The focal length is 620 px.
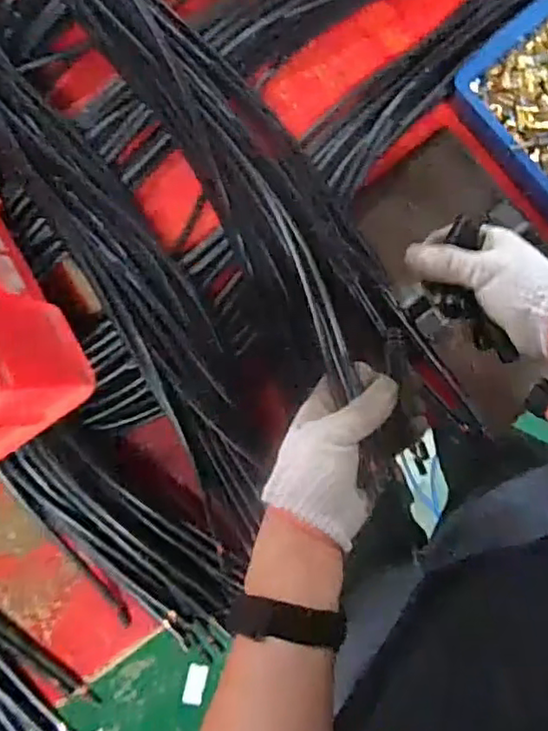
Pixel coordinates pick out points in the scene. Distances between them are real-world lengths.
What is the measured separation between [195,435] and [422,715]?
30.7 cm

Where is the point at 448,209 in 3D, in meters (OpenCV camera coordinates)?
(0.200, -0.177, 0.669)

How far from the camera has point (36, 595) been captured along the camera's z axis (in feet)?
2.43

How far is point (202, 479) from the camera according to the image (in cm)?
66.1

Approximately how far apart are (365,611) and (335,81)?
557 mm

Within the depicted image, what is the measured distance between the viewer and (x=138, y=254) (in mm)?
643

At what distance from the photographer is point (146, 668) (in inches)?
62.43

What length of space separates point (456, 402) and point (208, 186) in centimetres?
35.6

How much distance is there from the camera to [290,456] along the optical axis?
1.647 ft

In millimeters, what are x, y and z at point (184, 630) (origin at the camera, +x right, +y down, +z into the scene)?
(-83, 259, 714)

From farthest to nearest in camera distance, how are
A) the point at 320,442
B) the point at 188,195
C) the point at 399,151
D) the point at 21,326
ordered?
1. the point at 188,195
2. the point at 399,151
3. the point at 21,326
4. the point at 320,442

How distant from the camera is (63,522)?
0.69 m

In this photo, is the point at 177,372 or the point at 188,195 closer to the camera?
the point at 177,372

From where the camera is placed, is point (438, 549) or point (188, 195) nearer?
point (438, 549)

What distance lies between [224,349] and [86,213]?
0.639ft

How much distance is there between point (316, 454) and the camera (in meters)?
0.49

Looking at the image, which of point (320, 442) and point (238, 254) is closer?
point (320, 442)

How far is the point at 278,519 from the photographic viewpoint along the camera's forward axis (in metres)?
0.48

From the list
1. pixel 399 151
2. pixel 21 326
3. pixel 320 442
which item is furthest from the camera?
pixel 399 151

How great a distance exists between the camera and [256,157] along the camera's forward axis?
0.63 metres

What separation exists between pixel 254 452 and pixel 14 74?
458 mm

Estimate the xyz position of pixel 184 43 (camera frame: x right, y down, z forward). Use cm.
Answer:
(-9.5, -34.0, 62.5)

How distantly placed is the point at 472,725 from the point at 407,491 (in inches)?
8.56
